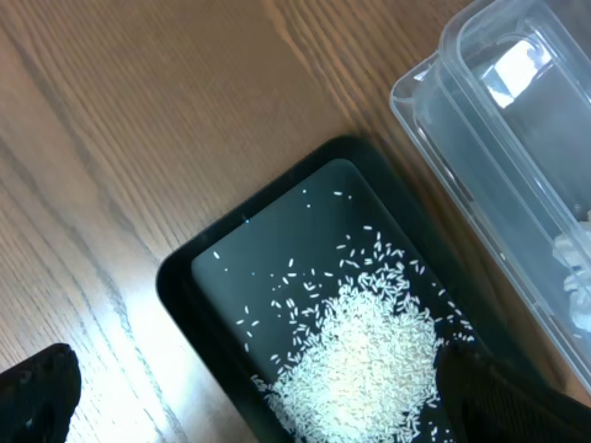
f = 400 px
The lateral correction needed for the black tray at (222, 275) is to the left.
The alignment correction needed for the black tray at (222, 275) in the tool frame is 0.025 m left and 0.109 m down.
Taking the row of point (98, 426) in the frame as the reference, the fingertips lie above it.
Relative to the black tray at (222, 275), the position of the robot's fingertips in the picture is lower.
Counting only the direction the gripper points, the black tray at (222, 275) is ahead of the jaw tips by 0.202 m.
